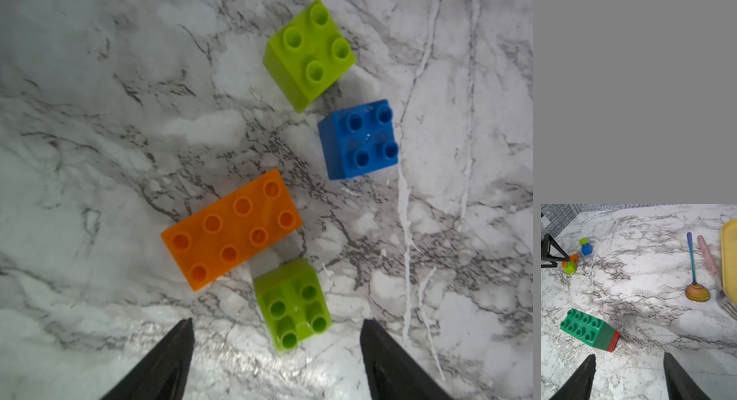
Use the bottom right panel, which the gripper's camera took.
Could you estimate how far the spoon at <696, 292> is from the fingertips of the gripper in cm? Answer in a sentence.
The gap between the jaw tips and the spoon at <696, 292> is about 17.7cm.

Shift needed to aim at the fork at <726, 298>, excluding any forward motion in cm? Answer in a sentence.
The end effector points straight at the fork at <726, 298> after shifting 16.1cm to the right and 0.7cm up.

Approach-axis distance from fingertips to the fork at <726, 298>, please. Use cm. Answer in a sentence.
Along the tool axis, the fork at <726, 298> sits beyond the tool tip by 10.1cm.

